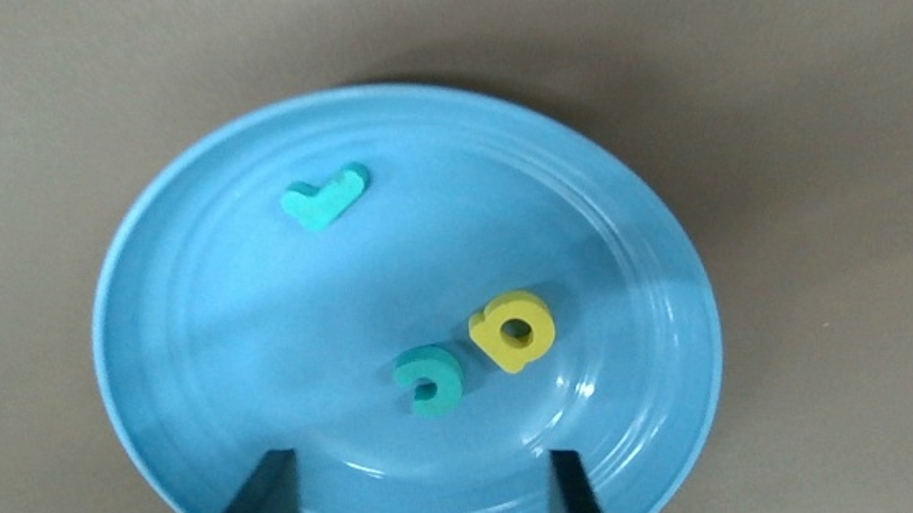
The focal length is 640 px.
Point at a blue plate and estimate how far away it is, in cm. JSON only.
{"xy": [194, 313], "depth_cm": 20.8}
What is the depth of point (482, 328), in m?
0.206
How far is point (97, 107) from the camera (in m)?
0.192
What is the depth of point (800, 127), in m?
0.193
